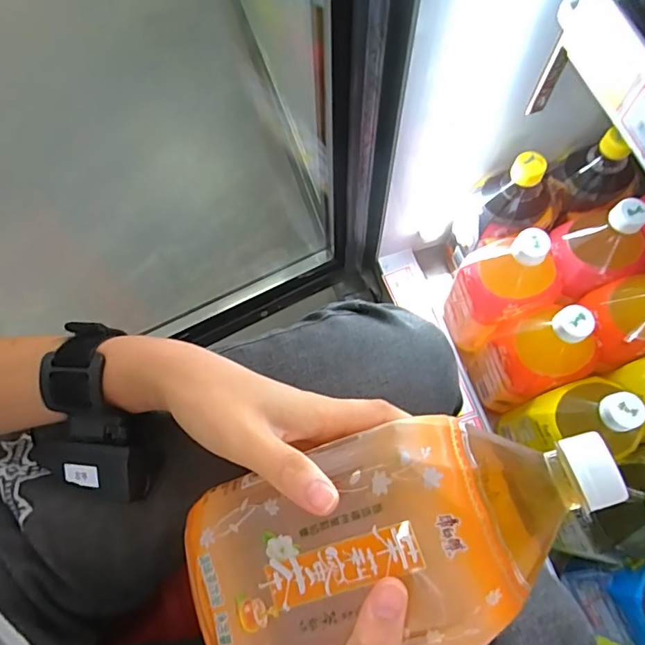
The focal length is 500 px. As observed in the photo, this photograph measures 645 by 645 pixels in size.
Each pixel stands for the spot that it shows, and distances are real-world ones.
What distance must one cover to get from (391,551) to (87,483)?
0.177 m

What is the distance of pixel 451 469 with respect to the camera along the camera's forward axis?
8.11 inches

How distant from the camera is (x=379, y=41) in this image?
0.349 metres

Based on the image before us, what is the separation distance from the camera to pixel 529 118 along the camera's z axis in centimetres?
48.1

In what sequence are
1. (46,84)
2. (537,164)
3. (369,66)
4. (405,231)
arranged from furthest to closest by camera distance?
(46,84) > (405,231) > (537,164) > (369,66)

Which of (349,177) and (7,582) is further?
(349,177)

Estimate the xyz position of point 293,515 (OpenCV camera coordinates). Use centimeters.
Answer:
(-1.3, 8.7, 22.7)

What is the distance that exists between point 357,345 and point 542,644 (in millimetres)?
182

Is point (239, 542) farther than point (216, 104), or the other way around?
point (216, 104)

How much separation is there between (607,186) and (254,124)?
2.182ft

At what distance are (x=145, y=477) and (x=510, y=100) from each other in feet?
1.435

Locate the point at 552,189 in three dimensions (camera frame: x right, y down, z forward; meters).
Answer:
(0.256, -0.148, 0.558)

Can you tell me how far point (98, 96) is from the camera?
0.995 m

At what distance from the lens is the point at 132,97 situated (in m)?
1.016

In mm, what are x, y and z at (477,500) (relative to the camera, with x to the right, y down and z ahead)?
(62, 71, 201)

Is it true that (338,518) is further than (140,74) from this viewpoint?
No

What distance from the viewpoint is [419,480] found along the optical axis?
0.206 meters

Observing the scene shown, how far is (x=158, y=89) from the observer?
3.384ft

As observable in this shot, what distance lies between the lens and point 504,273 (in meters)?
0.502

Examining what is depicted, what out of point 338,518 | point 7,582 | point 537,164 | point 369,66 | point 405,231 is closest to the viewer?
point 338,518

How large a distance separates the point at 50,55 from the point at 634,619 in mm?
1209

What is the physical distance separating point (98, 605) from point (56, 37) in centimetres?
101.9

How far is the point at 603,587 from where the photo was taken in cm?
43.9
